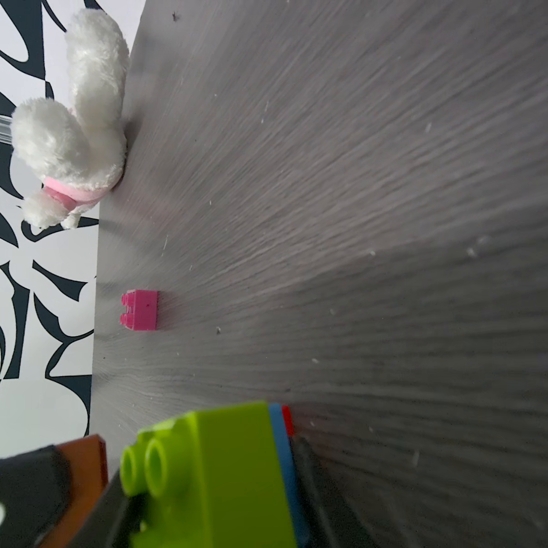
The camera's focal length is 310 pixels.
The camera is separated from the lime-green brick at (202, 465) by 6 cm.
